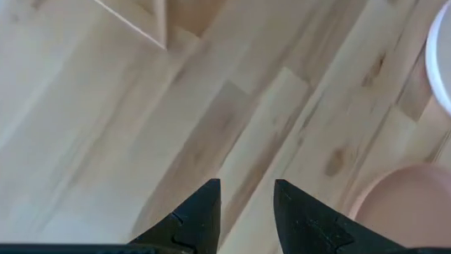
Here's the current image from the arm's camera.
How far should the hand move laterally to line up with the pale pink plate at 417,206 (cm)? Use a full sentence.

Seen from the wrist camera, the pale pink plate at 417,206 is offset from the fingertips by 21.9 centimeters to the right.

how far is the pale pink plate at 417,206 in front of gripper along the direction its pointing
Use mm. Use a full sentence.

The pale pink plate at 417,206 lies ahead of the gripper tips, along the gripper axis, by 183 millimeters.

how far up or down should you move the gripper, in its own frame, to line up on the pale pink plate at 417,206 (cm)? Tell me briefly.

Shift 12.5 centimeters down.

